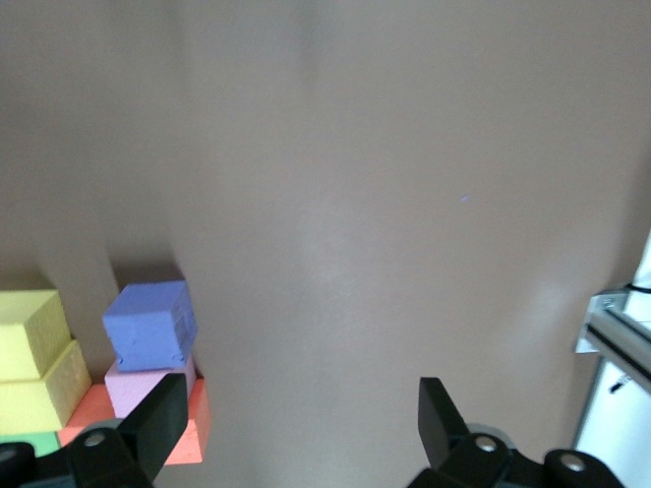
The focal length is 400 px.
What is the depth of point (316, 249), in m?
0.394
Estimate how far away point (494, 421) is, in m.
0.513
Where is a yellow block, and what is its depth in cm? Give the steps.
Location: (35, 332)
Edge pixels: (35, 291), (35, 379)
Size in the image = 379 - 291 = 88 px
True size ~ 8.2 cm
Depth = focal length * true size / size in the image = 400 * 8.2 / 88 = 37.3 cm
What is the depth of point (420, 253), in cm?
40.7
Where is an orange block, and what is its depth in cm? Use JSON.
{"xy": [188, 451], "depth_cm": 38.9}
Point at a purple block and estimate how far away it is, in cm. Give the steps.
Location: (127, 388)
Edge pixels: (109, 393), (194, 367)
Size in the image = sqrt((194 - 109)**2 + (393 - 367)**2) = 89 px
True size ~ 8.3 cm
Depth = focal length * true size / size in the image = 400 * 8.3 / 89 = 37.3 cm
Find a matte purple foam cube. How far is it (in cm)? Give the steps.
Location: (150, 324)
Edge pixels: (106, 330), (195, 323)
Size in the image = sqrt((195 - 106)**2 + (330 - 323)**2) = 89 px
True size ~ 8.2 cm
Depth = focal length * true size / size in the image = 400 * 8.2 / 89 = 36.9 cm
